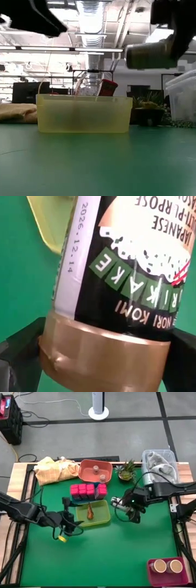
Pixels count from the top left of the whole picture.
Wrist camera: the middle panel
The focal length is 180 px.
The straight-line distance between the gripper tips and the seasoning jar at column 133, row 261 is 5.5 cm.
